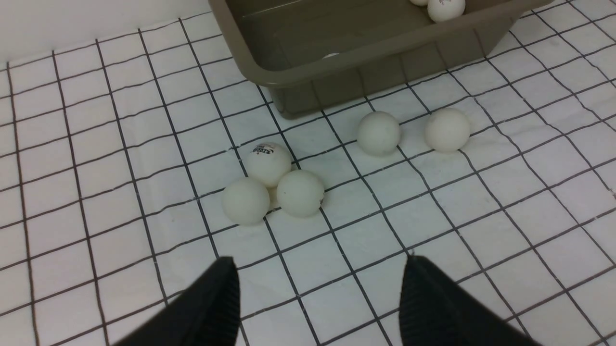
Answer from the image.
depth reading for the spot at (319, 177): 394 millimetres
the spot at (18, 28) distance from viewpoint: 451 millimetres
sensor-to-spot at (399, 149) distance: 410 millimetres
